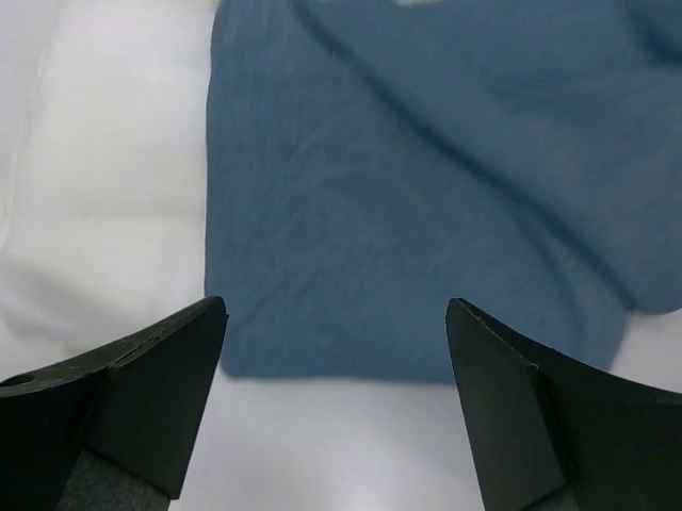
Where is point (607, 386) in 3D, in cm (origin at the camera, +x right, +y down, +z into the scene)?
(4.4, 2.3, 7.1)

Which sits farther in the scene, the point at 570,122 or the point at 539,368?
the point at 570,122

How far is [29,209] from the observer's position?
341 mm

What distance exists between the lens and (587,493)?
0.065m

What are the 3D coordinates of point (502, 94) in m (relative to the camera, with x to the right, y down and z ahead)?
(0.128, -0.134, 0.351)

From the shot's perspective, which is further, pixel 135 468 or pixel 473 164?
pixel 473 164

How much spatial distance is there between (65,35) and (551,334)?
524 millimetres

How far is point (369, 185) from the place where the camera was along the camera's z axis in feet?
1.111

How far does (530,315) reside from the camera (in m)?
0.325

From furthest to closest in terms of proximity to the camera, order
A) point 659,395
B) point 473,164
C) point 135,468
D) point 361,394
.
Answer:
1. point 361,394
2. point 473,164
3. point 135,468
4. point 659,395

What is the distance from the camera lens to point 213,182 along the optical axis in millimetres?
338

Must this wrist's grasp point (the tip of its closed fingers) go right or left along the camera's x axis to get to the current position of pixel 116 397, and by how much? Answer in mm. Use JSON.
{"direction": "left", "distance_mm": 40}

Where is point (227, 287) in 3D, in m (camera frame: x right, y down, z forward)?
(-0.096, 0.028, 0.324)

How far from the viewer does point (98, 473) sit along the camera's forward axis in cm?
7.5

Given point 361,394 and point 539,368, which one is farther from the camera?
point 361,394

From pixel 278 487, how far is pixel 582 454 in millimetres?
395

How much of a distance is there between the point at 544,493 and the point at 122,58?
1.472 feet

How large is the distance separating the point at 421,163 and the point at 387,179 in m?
0.031

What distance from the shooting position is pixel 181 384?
0.362ft

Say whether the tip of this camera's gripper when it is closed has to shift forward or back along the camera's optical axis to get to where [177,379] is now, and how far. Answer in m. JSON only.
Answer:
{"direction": "back", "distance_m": 0.041}

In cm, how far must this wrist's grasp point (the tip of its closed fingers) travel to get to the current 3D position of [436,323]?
18.6

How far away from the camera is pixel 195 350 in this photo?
0.120 m

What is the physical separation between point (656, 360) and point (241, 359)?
40.0 cm

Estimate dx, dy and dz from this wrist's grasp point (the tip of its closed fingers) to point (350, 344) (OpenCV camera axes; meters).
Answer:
(0.005, 0.052, 0.173)

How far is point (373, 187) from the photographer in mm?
338

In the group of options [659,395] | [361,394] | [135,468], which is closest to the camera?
[659,395]

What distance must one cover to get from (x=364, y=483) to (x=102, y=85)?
433 mm
